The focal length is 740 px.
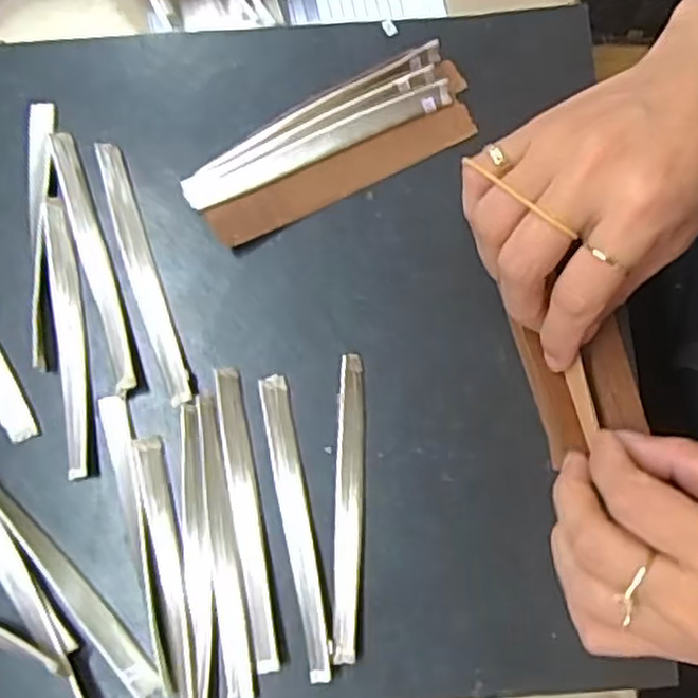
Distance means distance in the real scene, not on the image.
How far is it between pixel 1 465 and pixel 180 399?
79mm

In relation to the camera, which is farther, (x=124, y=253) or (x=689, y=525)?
(x=124, y=253)

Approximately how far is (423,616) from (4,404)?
0.641 ft

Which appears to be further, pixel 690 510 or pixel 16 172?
pixel 16 172

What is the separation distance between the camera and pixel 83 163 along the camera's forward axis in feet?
1.15

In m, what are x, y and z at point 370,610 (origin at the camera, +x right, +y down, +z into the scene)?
(0.009, 0.106, 0.300)

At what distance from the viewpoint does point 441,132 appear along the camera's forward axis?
338 mm

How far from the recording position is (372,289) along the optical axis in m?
0.33

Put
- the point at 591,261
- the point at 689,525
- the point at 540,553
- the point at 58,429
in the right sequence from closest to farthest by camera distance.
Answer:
the point at 689,525, the point at 591,261, the point at 540,553, the point at 58,429

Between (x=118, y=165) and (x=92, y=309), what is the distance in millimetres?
66

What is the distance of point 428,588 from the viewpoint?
299mm

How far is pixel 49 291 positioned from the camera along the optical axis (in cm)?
33.8

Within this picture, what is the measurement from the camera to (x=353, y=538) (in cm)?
30.5

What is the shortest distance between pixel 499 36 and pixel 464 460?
0.20m

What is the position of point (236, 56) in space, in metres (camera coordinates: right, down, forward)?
(-0.051, -0.136, 0.359)

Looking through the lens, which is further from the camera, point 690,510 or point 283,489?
point 283,489

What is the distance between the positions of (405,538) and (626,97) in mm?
192

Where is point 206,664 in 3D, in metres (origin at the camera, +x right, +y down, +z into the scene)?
(-0.055, 0.125, 0.299)

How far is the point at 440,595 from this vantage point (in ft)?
0.98

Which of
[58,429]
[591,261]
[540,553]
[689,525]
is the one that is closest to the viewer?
[689,525]

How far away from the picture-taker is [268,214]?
333mm

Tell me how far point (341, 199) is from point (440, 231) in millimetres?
47

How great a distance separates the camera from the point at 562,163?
0.871 ft
